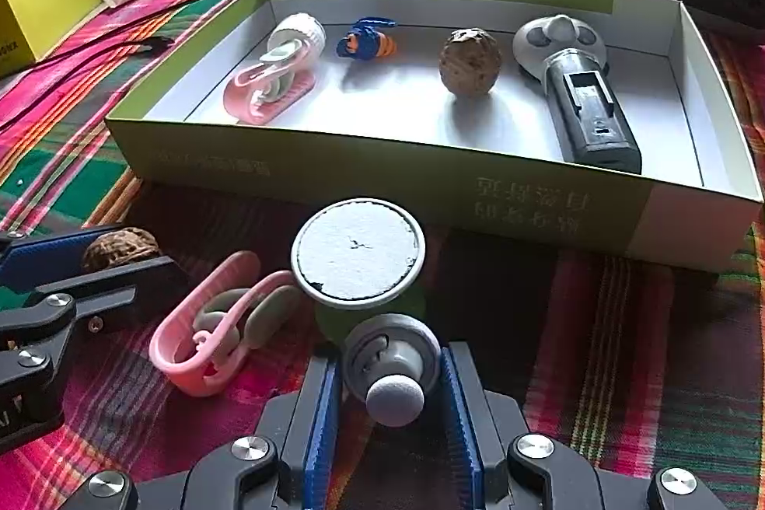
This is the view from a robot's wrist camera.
Operator: Can I get the width of the round white disc?
Robot: approx. 3.4 centimetres
Operator: Distance of the round white disc near (358, 249) relative to the pink clip near (218, 330)?
Robot: approx. 4.6 centimetres
Operator: Tell me which of the round white disc and the yellow box is more distant from the lens.
Robot: the yellow box
